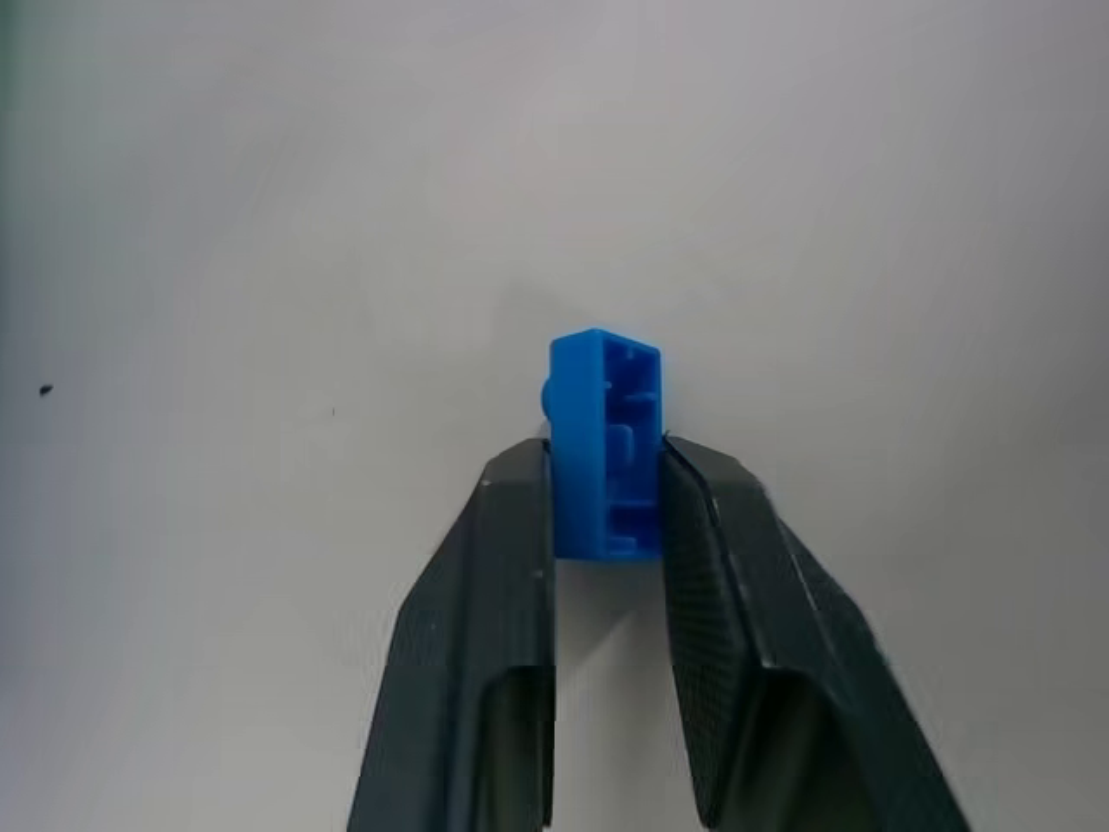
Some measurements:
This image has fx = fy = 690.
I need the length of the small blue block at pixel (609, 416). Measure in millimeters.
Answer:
31 mm.
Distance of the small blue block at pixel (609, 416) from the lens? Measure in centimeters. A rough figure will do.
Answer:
10 cm.
